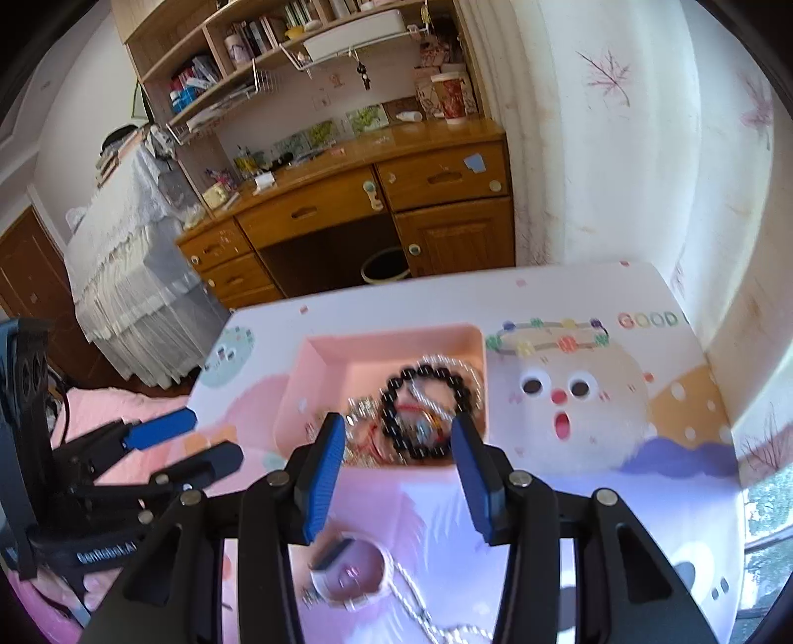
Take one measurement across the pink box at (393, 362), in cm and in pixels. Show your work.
Actual size: about 18.9 cm
Edges: (280, 403), (481, 332)
Apparent size = sqrt((481 - 280)^2 + (403 - 332)^2) = 213 px
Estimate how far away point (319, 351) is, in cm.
31.5
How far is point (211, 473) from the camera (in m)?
0.118
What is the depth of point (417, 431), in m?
0.239
